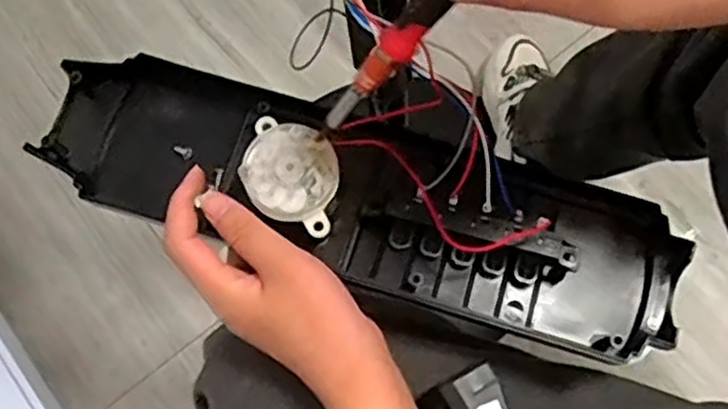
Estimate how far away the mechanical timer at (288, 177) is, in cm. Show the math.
Endpoints: (243, 155), (336, 192)
Physical size ≈ 5.4 cm
Size in the image = √((336 - 243)² + (192 - 155)²) = 100 px
Focal length ≈ 720 px
Depth = focal length × physical size / size in the image = 720 × 5.4 / 100 = 38.9 cm
